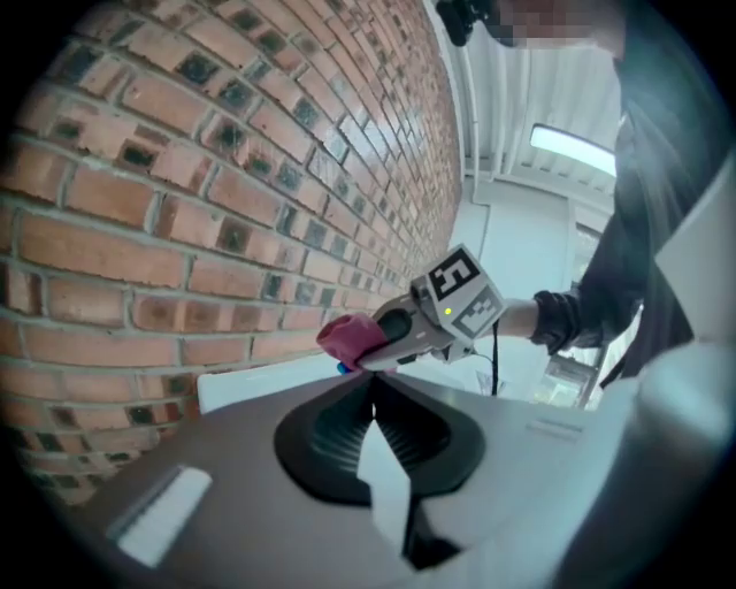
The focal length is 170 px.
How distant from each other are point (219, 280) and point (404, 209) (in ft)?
2.048

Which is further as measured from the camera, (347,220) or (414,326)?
(347,220)

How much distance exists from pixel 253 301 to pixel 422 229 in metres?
0.858

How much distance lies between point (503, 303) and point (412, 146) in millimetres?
663

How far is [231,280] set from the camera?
0.221 m

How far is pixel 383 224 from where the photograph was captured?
534 mm

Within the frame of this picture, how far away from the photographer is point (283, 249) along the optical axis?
0.928 ft

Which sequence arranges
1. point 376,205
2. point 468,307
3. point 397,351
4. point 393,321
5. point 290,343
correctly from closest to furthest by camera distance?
point 468,307 < point 397,351 < point 393,321 < point 290,343 < point 376,205

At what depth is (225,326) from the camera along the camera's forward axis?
0.229 meters

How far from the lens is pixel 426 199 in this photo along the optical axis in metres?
0.793

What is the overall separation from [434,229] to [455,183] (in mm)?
718

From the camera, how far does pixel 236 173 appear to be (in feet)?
0.571

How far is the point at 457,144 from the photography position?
106.0 cm

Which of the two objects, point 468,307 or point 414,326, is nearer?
point 468,307

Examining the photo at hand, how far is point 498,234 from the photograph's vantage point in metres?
1.588

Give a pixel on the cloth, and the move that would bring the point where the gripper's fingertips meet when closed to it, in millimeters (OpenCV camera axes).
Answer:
(352, 337), offset (-28, 3, 93)

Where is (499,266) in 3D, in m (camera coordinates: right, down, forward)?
(1.363, -0.256, 1.556)

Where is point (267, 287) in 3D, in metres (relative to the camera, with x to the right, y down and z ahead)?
(-0.179, -0.007, 0.278)
